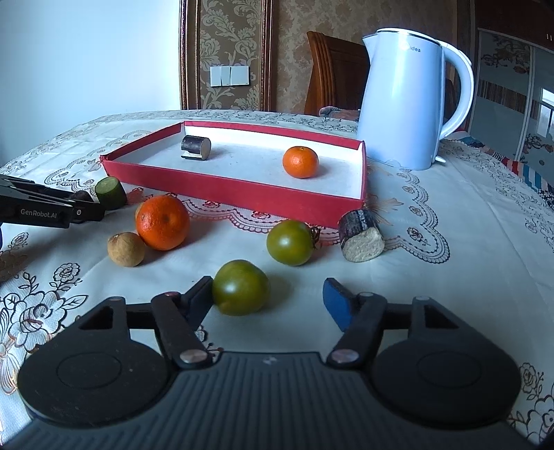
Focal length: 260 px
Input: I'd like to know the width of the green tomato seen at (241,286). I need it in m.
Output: 0.030 m
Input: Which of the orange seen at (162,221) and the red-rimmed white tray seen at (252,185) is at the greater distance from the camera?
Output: the red-rimmed white tray
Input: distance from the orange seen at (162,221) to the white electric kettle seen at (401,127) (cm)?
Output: 36.7 cm
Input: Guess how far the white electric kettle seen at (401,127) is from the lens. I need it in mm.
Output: 354 mm
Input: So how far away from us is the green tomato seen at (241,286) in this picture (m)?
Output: 0.123 m
